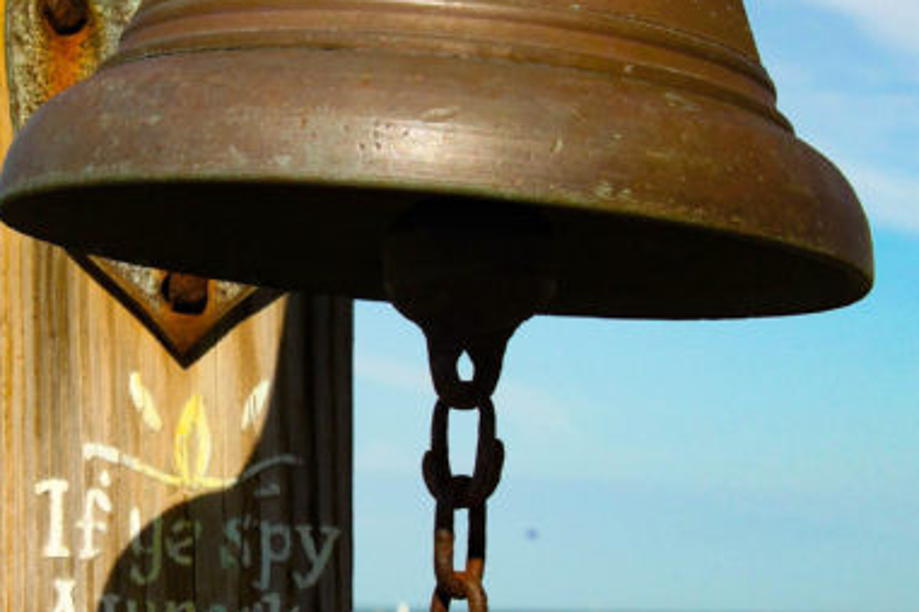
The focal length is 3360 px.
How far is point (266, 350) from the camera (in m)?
1.377
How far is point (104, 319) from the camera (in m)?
1.340
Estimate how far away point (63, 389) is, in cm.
132.7
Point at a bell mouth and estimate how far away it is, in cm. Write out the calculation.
Location: (442, 172)
Edge pixels: (13, 150), (864, 215)
Apparent size = sqrt((864 - 13)^2 + (215 - 150)^2) = 853 px
Real size ≈ 28.4 cm
Depth = focal length * real size / apparent size = 3360 * 28.4 / 853 = 111.9 cm
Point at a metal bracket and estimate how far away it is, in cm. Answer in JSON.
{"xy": [73, 51], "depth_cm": 133.5}
